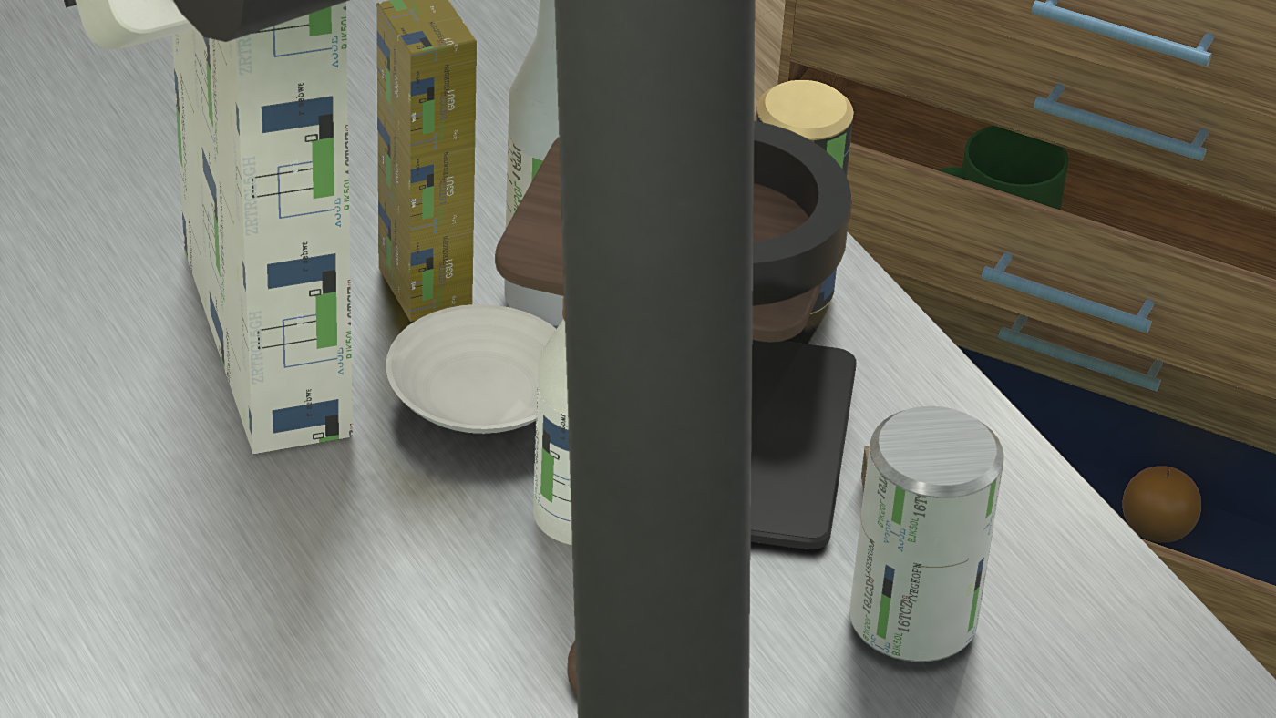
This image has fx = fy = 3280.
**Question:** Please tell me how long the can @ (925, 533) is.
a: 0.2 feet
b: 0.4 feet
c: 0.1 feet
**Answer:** b

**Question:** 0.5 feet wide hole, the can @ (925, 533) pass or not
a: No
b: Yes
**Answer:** b

